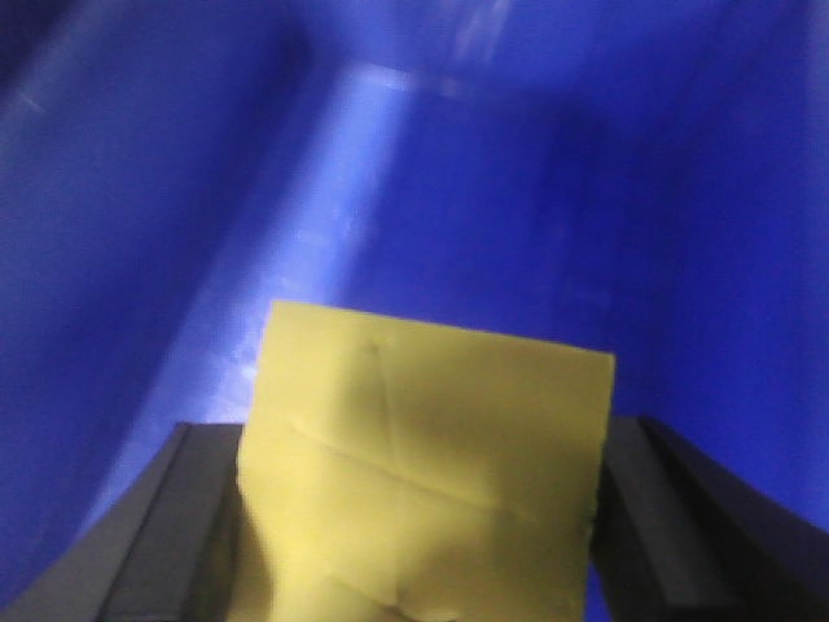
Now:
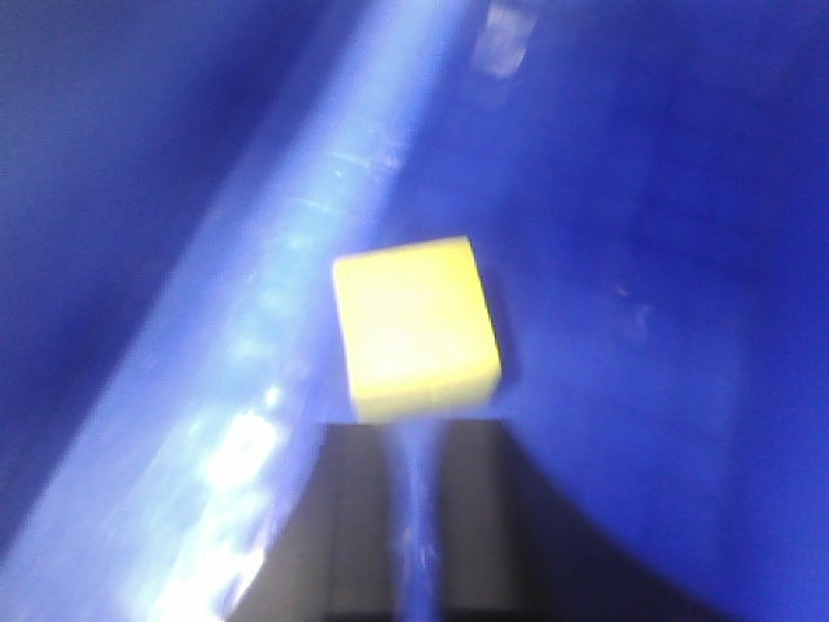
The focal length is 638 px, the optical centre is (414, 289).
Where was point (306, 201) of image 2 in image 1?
[280, 282]
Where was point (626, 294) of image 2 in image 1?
hidden
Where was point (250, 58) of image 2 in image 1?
[226, 154]
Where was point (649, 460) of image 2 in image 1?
hidden
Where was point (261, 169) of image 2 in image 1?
[239, 253]
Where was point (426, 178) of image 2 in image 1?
[384, 256]
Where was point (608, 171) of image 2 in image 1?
[539, 246]
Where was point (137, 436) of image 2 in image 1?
hidden
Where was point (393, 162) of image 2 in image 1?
[354, 242]
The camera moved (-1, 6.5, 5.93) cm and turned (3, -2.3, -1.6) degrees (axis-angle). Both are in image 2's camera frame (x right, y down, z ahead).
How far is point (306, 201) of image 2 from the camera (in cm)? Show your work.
Same point in image 1: (280, 282)
Lens distortion: small
Corrected for the turn = (280, 282) rotated by (-3, 2.3, 1.6) degrees = (306, 312)
Shift in y = 312 - 201 = 111 px
Pixels from centre = 312 - 289 = 23 px
Depth = (focal length × move down - pixels from centre × move ahead) / shift = (638 × 6.5 - 23 × 5.93) / 111 = (4147 - 136.39) / 111 = 4010.61 / 111 = 36.1 cm
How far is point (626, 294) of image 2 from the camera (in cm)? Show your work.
Same point in image 1: hidden, so can't triangulate
Depth by eye ≈ 33.8 cm
